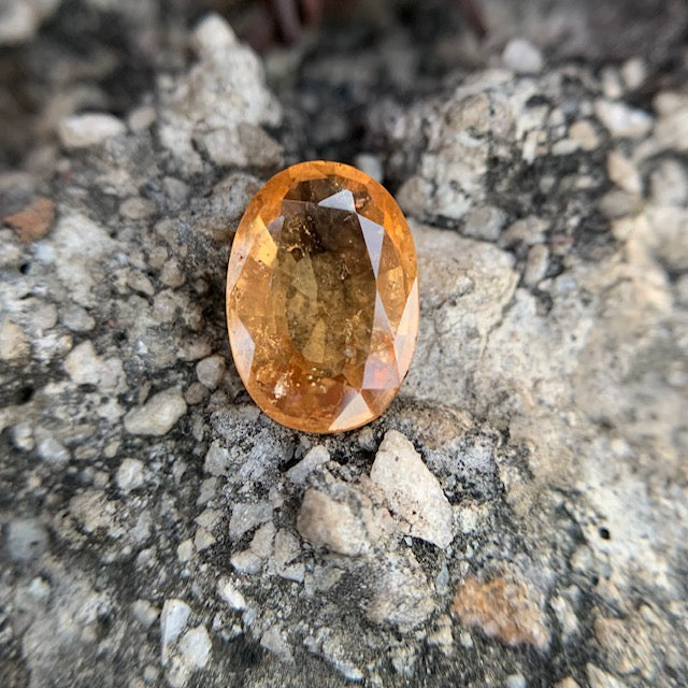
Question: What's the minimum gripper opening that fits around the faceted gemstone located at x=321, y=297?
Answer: About 7 mm.

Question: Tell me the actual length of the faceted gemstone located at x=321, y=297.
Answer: About 10 mm.

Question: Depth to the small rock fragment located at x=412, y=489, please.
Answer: About 35 mm.

